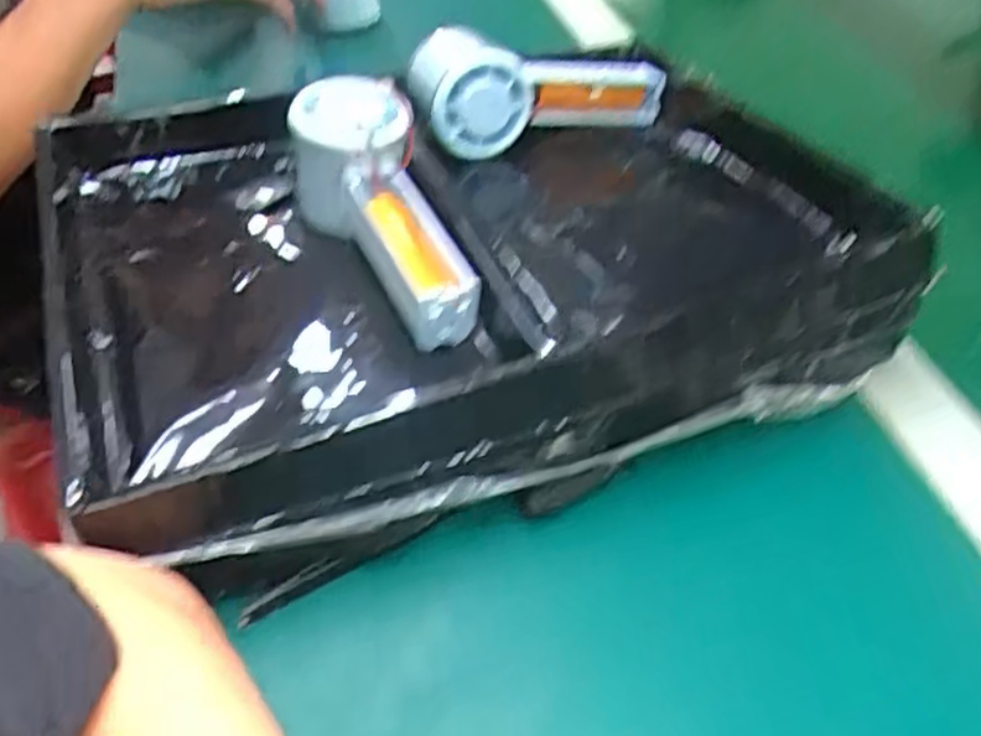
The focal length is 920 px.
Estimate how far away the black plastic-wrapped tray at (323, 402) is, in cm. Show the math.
Endpoints: (45, 374), (934, 255)
Real size ≈ 45.0 cm
Apparent size = sqrt((934 - 45)^2 + (374 - 255)^2) = 897 px
Depth = focal length * real size / apparent size = 920 * 45.0 / 897 = 46.2 cm
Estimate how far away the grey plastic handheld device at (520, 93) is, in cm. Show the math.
Endpoints: (406, 72), (655, 120)
Real size ≈ 15.2 cm
Apparent size = sqrt((655 - 406)^2 + (120 - 72)^2) = 254 px
Depth = focal length * real size / apparent size = 920 * 15.2 / 254 = 55.1 cm
